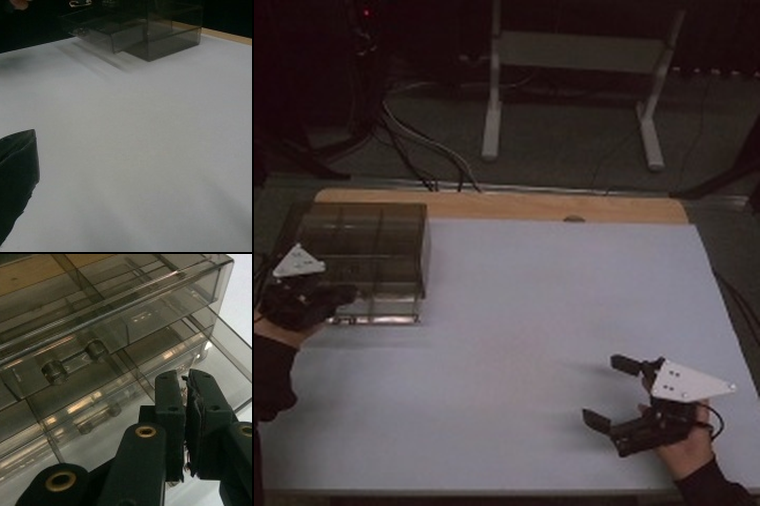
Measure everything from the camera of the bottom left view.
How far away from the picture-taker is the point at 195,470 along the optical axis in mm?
82

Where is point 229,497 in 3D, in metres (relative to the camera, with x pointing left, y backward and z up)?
(-0.030, -0.069, -0.034)

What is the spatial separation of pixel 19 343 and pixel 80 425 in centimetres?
10.0

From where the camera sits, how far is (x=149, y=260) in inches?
8.58

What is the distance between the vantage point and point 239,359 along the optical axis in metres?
0.180

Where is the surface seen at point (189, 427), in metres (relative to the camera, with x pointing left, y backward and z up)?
(-0.023, -0.086, -0.017)

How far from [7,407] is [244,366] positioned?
15.8 centimetres

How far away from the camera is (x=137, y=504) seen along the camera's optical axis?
4.9cm

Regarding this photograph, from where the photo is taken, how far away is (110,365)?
0.232 metres

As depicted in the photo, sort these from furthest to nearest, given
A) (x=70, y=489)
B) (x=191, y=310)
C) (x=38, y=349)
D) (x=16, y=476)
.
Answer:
1. (x=16, y=476)
2. (x=191, y=310)
3. (x=38, y=349)
4. (x=70, y=489)

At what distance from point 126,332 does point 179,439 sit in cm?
9.1

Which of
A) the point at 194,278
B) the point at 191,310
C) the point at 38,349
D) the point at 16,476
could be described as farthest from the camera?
the point at 16,476

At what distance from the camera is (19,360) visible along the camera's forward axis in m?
0.126

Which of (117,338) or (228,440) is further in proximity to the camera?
(117,338)

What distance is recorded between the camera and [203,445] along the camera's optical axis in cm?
7.7

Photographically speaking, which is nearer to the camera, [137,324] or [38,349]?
[38,349]

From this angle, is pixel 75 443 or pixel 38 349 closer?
pixel 38 349

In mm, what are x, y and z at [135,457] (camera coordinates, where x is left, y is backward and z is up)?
(-3, -63, -19)

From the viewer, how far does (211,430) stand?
2.98 inches

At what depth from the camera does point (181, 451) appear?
0.078 metres
